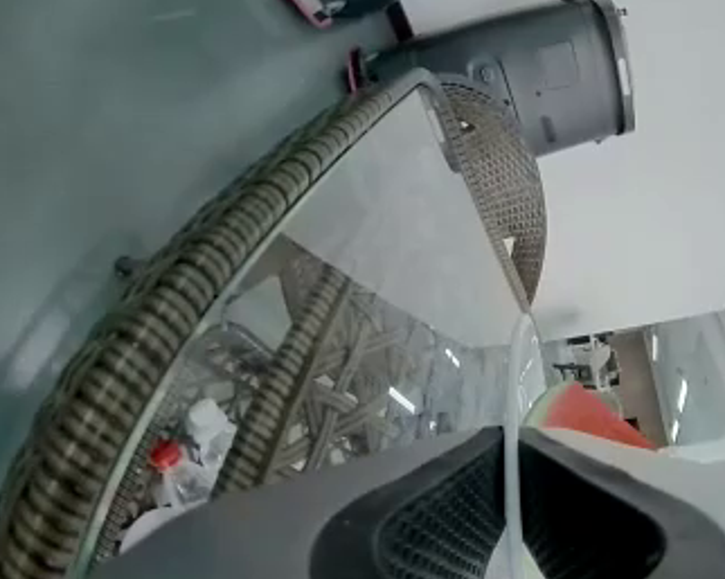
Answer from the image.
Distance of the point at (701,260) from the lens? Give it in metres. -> Roughly 1.63 metres.
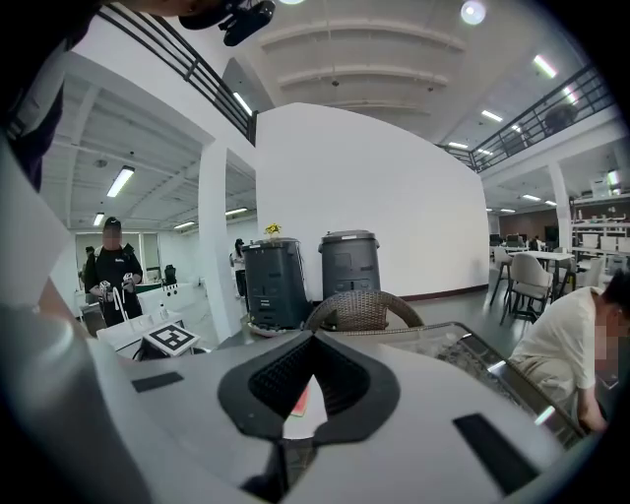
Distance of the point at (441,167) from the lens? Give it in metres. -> Roughly 1.65 metres.
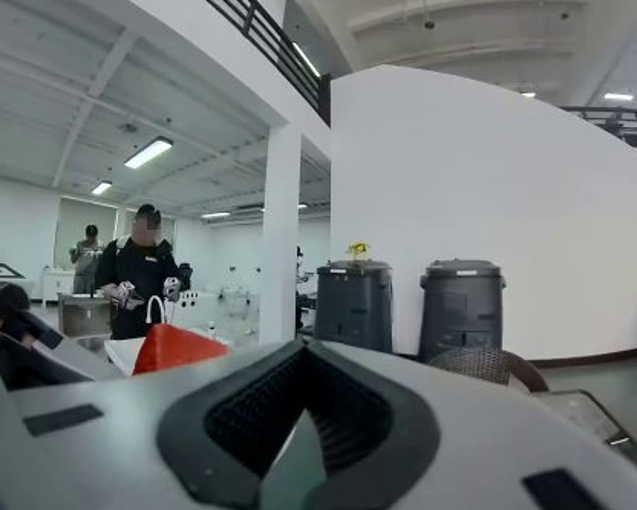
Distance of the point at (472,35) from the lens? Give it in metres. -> Roughly 3.14 metres.
